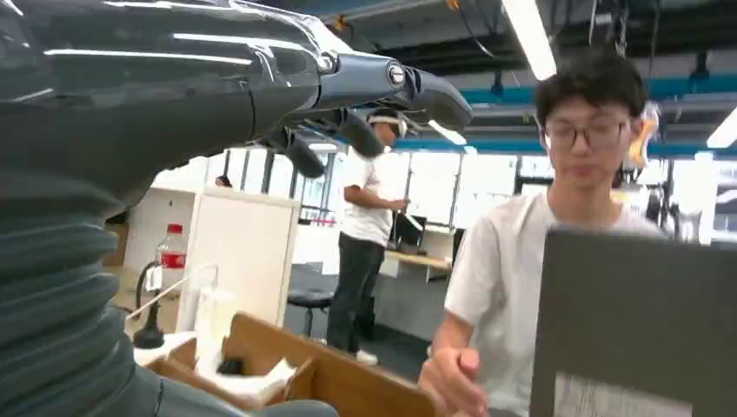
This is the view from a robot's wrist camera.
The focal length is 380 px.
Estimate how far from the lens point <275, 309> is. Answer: roughly 26.6 in
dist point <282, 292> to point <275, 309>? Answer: roughly 1.3 in
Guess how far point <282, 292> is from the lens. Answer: roughly 26.8 in
